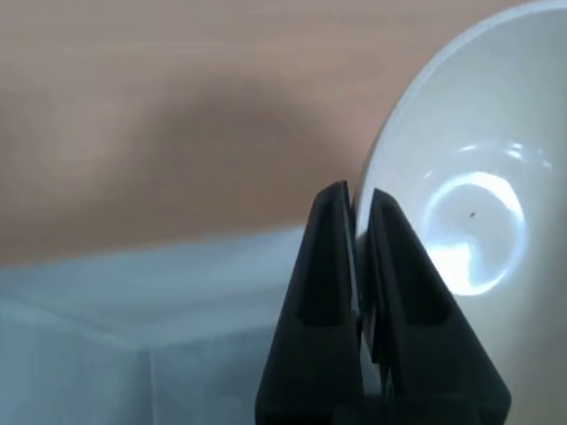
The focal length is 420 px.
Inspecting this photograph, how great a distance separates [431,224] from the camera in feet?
0.526

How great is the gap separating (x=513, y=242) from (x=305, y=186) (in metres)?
0.161

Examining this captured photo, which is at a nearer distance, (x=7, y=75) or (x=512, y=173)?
(x=512, y=173)

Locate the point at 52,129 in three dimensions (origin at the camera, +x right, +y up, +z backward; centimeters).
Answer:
(-15.3, 5.6, -29.5)

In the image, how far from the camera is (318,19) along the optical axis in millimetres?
336

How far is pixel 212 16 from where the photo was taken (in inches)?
12.91

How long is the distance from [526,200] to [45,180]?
0.283 meters

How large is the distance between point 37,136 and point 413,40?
289 mm

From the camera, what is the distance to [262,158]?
30.4cm

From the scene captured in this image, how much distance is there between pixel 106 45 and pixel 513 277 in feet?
0.998

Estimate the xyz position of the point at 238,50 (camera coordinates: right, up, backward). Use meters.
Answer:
(-0.033, 0.122, -0.323)

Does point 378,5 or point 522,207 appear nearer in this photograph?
point 522,207

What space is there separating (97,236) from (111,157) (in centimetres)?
5.4

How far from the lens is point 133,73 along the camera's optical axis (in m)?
0.310

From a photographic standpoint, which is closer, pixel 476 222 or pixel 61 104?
pixel 476 222

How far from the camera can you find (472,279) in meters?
0.165

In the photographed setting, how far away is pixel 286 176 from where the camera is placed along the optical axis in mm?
303

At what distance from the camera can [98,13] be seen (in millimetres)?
319

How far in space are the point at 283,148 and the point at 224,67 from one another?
0.076m

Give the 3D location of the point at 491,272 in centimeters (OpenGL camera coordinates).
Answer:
(8.7, -2.5, -16.7)

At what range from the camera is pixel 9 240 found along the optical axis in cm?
28.1
